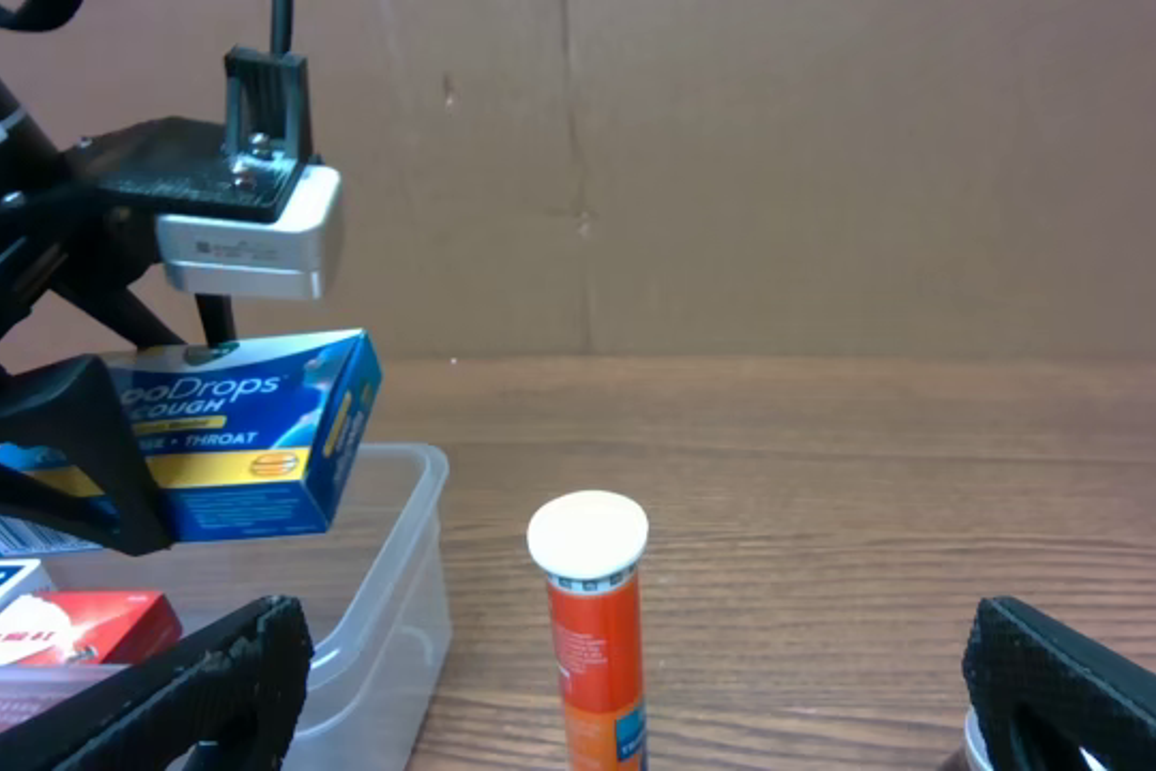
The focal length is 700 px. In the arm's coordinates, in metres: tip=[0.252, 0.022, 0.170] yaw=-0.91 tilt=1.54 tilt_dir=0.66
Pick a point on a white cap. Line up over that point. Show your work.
White cap: at (587, 527)
Where the gripper would land: below the image
Error right in the image ≈ -0.014 m
Error up in the image ≈ 0.091 m
Image right, in the arm's axes = (cos(yaw), sin(yaw)) = (cos(-0.91), sin(-0.91)) = (0.614, -0.790)
Image up, in the arm's axes = (-sin(yaw), cos(yaw)) = (0.790, 0.614)
Move = error right × image right + error up × image up = -0.014 × (0.614, -0.790) + 0.091 × (0.790, 0.614) = (0.063, 0.067) m
Target = tip + move = (0.252, 0.022) + (0.063, 0.067) = (0.315, 0.089) m
Distance to move = √(0.063² + 0.067²) = 0.092 m
Lined up before the move (within 0.02 m)? 0.092 ≥ 0.02, so no
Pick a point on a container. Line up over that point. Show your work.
Container: at (392, 620)
Where the gripper would land: below the image
Error right in the image ≈ -0.089 m
Error up in the image ≈ 0.114 m
Image right, in the arm's axes = (cos(yaw), sin(yaw)) = (cos(-0.91), sin(-0.91)) = (0.614, -0.790)
Image up, in the arm's axes = (-sin(yaw), cos(yaw)) = (0.790, 0.614)
Move = error right × image right + error up × image up = -0.089 × (0.614, -0.790) + 0.114 × (0.790, 0.614) = (0.035, 0.140) m
Target = tip + move = (0.252, 0.022) + (0.035, 0.140) = (0.287, 0.162) m
Distance to move = √(0.035² + 0.140²) = 0.144 m
Lined up before the move (within 0.02 m)? 0.144 ≥ 0.02, so no
